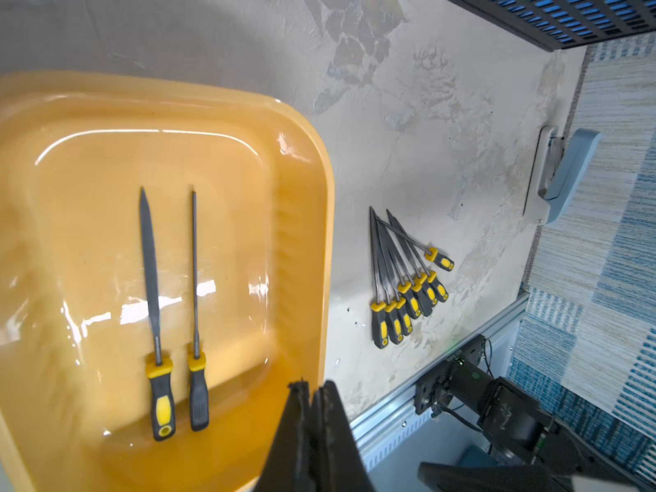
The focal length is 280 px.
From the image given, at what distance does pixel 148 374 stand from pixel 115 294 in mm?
60

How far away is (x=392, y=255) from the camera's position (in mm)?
330

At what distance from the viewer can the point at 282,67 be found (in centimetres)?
19.6

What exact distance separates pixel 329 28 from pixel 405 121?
11.6 centimetres

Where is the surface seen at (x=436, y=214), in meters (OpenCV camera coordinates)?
(0.141, -0.039, 0.366)

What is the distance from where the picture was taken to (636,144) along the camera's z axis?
0.513m

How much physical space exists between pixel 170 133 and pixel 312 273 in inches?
4.90

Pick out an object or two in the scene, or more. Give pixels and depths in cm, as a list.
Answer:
- loose files (404, 289): 35.6 cm
- worktop (424, 128): 30.5 cm
- storage box (324, 238): 17.9 cm

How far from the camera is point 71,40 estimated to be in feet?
0.431

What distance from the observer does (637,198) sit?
523 millimetres

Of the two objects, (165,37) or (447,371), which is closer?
(165,37)

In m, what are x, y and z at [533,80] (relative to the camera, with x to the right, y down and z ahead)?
(0.304, -0.231, 0.415)

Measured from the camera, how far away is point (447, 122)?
327 millimetres

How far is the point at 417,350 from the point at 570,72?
51.4 centimetres

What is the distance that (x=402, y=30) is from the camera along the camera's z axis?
0.824 ft

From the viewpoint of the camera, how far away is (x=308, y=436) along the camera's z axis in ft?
0.230

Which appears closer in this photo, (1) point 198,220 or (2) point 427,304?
(1) point 198,220

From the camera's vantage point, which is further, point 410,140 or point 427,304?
point 427,304
